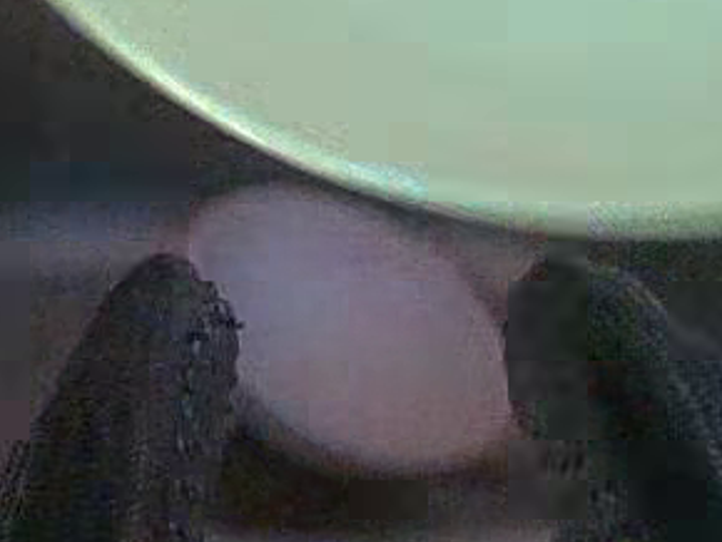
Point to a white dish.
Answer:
[344, 329]

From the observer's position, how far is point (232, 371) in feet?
0.32

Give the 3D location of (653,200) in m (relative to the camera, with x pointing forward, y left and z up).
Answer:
(0.135, -0.038, 0.009)

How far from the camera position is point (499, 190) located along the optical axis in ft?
0.42

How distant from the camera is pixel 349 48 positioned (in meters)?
0.15

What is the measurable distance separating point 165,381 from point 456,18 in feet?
0.33

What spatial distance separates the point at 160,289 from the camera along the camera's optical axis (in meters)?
0.09

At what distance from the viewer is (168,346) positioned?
0.266 ft

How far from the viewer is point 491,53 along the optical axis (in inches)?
6.17

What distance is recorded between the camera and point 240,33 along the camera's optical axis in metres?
0.14

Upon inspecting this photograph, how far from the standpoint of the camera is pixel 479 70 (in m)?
0.15

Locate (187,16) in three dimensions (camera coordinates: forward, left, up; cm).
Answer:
(13.5, 2.4, 3.5)

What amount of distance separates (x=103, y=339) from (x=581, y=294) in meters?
0.04
